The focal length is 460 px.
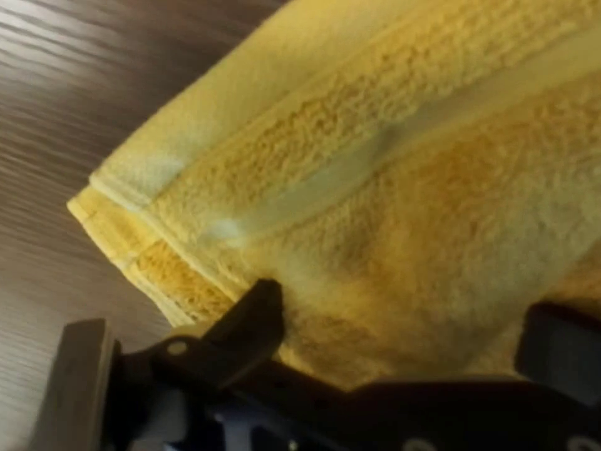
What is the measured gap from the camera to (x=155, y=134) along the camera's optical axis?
0.424 ft

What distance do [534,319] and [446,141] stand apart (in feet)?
0.182

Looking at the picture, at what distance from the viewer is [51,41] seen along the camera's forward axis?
13.4 centimetres

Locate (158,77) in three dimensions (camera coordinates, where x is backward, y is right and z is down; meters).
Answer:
(-0.132, -0.040, -0.042)

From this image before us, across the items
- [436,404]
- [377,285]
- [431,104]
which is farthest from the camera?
[377,285]

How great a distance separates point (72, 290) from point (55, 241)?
0.065 feet

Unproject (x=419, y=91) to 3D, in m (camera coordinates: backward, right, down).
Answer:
(-0.108, 0.028, -0.032)

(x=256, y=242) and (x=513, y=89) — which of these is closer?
(x=513, y=89)

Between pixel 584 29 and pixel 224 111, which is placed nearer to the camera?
pixel 584 29

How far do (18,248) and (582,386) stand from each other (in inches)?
7.28

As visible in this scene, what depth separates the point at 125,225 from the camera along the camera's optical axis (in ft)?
0.474

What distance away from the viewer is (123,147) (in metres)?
0.133

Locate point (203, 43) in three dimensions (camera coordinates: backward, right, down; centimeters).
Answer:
(-12.4, -2.6, -4.9)

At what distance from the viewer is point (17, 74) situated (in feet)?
0.464

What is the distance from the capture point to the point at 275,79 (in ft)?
0.385

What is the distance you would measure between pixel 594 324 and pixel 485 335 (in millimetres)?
30

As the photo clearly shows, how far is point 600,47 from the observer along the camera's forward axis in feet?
0.323

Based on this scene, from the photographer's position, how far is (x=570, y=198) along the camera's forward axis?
0.111 meters

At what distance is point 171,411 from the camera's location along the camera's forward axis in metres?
0.095

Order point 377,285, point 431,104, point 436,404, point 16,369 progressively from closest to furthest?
point 436,404, point 431,104, point 377,285, point 16,369

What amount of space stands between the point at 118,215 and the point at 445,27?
0.106 m

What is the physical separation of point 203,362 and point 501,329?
8.6cm

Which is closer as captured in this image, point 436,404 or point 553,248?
point 436,404
